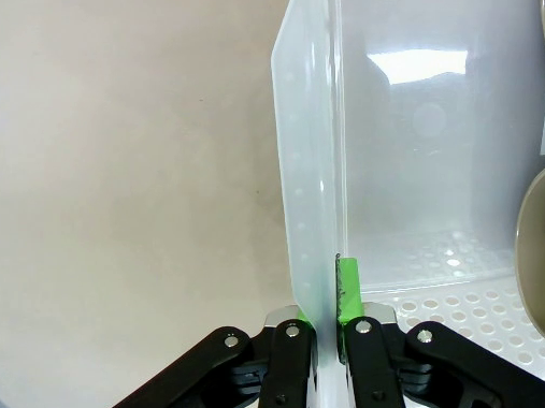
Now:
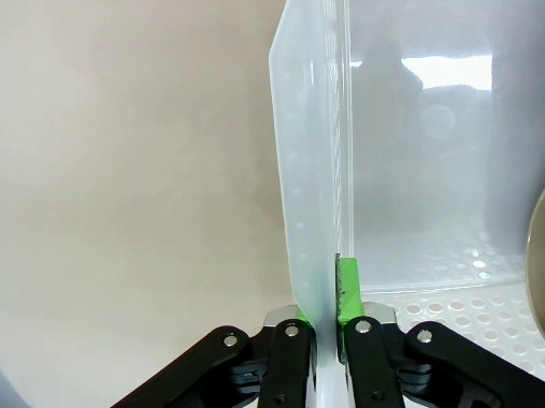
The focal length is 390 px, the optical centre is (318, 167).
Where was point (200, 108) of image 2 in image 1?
[120, 107]
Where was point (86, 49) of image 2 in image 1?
[26, 60]
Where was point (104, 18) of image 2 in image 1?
[39, 31]
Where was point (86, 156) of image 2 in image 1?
[31, 157]
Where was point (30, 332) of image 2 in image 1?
[1, 329]
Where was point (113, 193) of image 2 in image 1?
[55, 191]
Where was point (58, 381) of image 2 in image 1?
[30, 378]
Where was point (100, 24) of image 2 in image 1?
[36, 36]
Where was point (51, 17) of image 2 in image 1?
out of view
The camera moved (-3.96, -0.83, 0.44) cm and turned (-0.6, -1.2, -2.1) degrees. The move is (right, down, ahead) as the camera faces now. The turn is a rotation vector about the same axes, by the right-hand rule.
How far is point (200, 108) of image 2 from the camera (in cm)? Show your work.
In image 1: (120, 107)
Lens distortion: too large to triangulate
Depth ≈ 17.3 cm
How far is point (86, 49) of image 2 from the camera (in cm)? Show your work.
In image 1: (26, 60)
Lens distortion: too large to triangulate
Depth ≈ 16.3 cm
